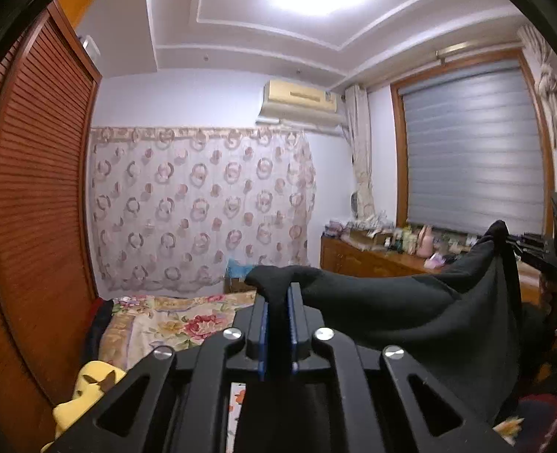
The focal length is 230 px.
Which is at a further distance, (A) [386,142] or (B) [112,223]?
(A) [386,142]

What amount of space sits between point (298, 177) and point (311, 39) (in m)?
1.428

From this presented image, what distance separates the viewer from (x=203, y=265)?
6.769 ft

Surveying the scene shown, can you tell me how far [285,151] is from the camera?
7.305ft

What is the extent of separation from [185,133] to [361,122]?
1.775 m

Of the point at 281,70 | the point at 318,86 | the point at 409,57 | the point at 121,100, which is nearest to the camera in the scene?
the point at 409,57

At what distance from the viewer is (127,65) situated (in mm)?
1393

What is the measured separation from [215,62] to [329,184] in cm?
182.1

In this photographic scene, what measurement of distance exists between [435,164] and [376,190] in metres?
0.729

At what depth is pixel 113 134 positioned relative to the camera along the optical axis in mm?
1550

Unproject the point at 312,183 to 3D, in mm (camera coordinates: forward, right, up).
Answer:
(2374, 357, 455)

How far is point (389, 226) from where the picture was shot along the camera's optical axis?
1.950 m

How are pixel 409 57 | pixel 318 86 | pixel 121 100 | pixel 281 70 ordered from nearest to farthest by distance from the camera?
1. pixel 409 57
2. pixel 121 100
3. pixel 281 70
4. pixel 318 86

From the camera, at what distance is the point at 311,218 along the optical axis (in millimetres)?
2448

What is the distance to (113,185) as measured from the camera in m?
1.628

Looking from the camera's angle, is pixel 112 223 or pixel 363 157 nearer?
pixel 112 223

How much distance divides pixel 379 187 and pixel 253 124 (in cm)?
143.5

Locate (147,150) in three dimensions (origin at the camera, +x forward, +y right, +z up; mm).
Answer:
(1723, -1183, 691)

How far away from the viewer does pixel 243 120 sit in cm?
203.3

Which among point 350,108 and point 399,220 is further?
point 350,108

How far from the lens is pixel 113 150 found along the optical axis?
1578mm

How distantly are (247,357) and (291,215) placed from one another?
2.259 meters

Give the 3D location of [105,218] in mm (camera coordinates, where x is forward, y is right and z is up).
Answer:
(1630, -1576, 81)
